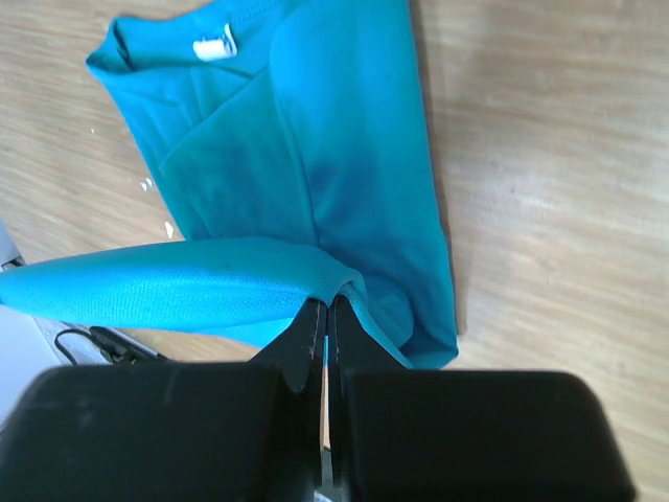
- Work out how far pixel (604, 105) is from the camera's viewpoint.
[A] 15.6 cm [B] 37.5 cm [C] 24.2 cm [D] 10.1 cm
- A
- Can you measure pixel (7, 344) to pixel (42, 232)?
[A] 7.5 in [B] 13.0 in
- B
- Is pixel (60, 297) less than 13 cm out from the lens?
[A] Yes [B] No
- B
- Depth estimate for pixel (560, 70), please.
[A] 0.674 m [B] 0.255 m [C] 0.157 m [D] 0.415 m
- C
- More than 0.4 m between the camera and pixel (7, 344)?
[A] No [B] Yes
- B
